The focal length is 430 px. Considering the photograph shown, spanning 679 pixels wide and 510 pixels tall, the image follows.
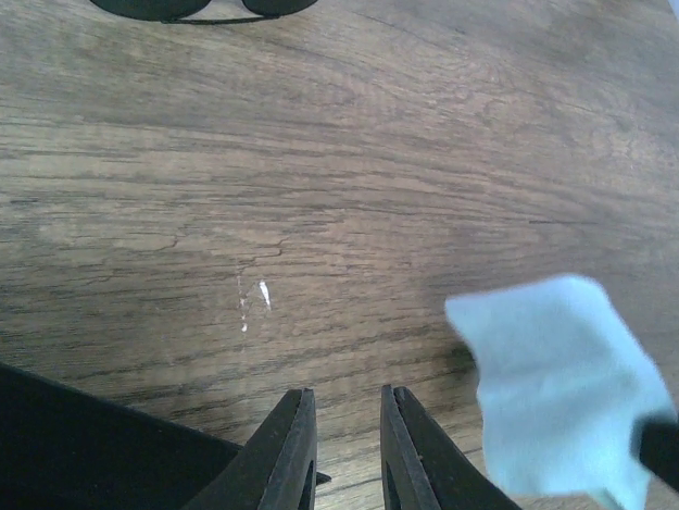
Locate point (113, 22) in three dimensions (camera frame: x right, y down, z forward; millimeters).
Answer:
(-104, -107, 196)

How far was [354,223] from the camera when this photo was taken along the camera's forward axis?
8.56 inches

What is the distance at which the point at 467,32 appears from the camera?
12.80 inches

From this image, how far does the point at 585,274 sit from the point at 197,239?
0.254 metres

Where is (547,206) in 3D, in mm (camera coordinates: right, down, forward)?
(146, -34, 295)

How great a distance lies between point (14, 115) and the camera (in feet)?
0.538

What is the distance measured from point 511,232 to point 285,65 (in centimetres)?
16.9

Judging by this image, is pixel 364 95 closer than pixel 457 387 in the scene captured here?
No

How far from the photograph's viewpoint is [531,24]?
0.376 metres

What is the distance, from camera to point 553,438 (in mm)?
150

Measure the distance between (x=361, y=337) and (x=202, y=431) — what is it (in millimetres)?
78

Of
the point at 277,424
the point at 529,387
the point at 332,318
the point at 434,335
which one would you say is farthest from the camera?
the point at 434,335

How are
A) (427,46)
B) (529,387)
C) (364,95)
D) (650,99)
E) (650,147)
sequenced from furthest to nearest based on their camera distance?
(650,99) → (650,147) → (427,46) → (364,95) → (529,387)

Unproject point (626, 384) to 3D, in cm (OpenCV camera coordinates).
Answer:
(9.7, 4.4, 14.0)

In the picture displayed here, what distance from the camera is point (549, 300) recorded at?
165 mm

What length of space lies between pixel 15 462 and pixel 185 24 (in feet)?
0.649

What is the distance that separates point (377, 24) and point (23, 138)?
0.707ft

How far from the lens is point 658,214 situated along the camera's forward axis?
1.189 feet

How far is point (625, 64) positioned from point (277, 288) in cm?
46.3

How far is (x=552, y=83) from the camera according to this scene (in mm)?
357

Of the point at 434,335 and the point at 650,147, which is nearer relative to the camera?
the point at 434,335

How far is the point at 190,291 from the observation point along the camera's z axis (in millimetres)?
171

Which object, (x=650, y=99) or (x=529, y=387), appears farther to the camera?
(x=650, y=99)
